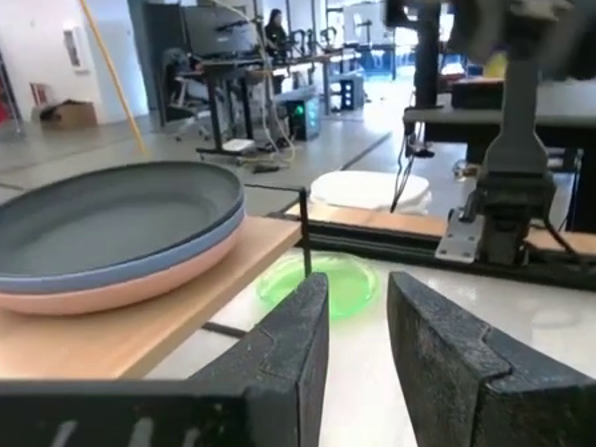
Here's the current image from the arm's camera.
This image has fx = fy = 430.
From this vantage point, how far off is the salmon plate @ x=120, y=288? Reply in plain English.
The salmon plate @ x=120, y=288 appears at a camera distance of 25.3 cm.

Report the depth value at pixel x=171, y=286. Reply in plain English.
In this image, the depth of pixel x=171, y=286 is roughly 27.3 cm.

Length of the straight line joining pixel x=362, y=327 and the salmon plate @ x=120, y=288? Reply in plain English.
Going straight from pixel x=362, y=327 to the salmon plate @ x=120, y=288 covers 29.2 cm.

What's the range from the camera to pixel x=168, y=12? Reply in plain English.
The range from the camera to pixel x=168, y=12 is 397.7 cm.

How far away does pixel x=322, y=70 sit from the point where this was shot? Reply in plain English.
The range from the camera to pixel x=322, y=70 is 462.9 cm.

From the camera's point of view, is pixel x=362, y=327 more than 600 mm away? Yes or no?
no

